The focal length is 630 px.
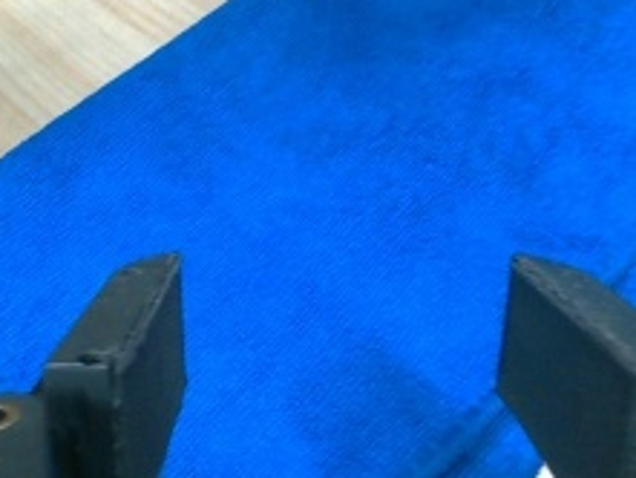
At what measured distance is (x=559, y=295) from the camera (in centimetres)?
8.6

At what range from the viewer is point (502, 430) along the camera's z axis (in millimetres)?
134

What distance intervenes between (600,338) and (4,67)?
209 millimetres

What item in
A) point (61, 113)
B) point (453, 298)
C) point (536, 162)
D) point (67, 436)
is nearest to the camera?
point (67, 436)

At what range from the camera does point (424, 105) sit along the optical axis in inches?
7.31

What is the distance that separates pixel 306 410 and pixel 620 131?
11.5 centimetres

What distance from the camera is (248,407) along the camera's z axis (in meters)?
0.139

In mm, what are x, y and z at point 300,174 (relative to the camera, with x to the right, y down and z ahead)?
(-5, -18, 176)

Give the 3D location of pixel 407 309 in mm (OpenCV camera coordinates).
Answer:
(21, 17, 149)

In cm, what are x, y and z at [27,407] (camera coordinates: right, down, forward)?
(-3.1, 1.8, 6.4)

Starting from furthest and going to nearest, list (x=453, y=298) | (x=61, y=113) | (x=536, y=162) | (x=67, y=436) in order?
(x=61, y=113) → (x=536, y=162) → (x=453, y=298) → (x=67, y=436)

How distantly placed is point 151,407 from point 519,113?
14.2 centimetres

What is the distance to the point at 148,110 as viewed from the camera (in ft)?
0.628

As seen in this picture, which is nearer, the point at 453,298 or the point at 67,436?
the point at 67,436

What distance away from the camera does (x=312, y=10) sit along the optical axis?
0.692 ft

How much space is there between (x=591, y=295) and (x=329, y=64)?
132mm

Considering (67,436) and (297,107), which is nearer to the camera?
(67,436)

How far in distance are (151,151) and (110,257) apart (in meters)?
0.037

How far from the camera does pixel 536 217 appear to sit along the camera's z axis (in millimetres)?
163

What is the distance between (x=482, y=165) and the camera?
0.173 metres

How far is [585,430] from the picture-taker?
0.078 metres

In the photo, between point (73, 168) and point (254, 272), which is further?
point (73, 168)

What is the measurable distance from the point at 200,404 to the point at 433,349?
0.054 metres
